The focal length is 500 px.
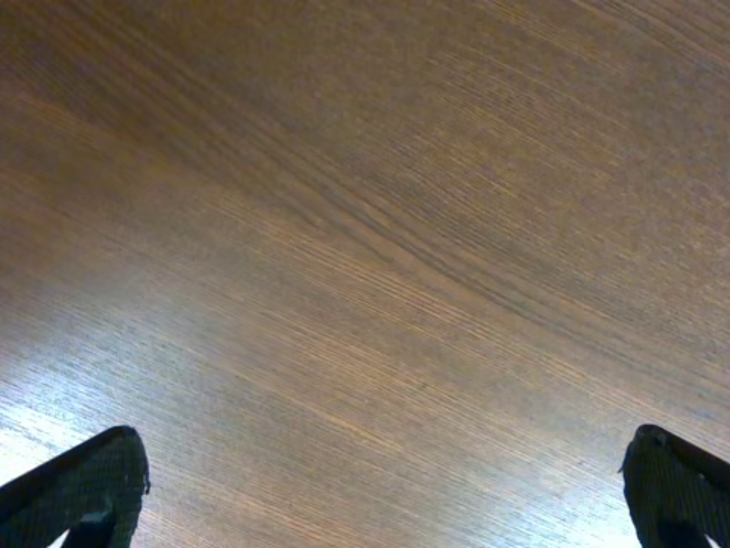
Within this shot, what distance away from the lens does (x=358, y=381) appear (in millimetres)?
295

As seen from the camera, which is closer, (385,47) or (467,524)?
(385,47)

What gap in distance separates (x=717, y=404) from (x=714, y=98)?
0.175 meters

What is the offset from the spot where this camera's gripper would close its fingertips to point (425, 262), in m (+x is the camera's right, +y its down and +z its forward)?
(0.030, -0.041, 0.186)

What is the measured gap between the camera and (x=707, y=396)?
279 mm

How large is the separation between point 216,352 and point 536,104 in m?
0.231

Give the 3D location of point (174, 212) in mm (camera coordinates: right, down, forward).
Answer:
(-109, -35, 288)

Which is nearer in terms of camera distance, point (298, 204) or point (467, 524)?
point (298, 204)

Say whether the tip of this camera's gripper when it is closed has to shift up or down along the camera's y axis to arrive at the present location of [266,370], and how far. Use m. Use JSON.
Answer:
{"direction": "down", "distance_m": 0.024}

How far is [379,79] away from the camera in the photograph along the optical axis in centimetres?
26.8

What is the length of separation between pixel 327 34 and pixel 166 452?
0.870 feet

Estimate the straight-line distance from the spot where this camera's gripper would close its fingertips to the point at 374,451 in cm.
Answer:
21.8

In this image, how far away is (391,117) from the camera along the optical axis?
27.1 centimetres

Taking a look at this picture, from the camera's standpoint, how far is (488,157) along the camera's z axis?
0.270 m

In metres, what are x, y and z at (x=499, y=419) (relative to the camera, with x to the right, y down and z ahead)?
(0.081, 0.087, 0.291)

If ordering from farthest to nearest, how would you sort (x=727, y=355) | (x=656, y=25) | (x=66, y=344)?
1. (x=66, y=344)
2. (x=727, y=355)
3. (x=656, y=25)

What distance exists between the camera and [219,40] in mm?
272

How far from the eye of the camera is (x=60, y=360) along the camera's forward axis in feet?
1.010

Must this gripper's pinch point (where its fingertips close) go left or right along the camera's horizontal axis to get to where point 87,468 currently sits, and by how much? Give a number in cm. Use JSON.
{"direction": "left", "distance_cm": 4.8}

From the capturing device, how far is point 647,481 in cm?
8.5

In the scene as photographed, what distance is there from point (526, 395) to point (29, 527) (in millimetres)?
264

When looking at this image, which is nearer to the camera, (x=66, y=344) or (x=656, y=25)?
(x=656, y=25)

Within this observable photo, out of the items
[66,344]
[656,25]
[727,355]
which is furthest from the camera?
[66,344]

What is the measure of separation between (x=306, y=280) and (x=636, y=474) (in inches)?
8.61

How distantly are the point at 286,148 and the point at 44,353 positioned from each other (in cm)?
19.4

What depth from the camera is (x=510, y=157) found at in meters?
0.269

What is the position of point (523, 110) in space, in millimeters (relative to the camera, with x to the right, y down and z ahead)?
(87, -89, 264)
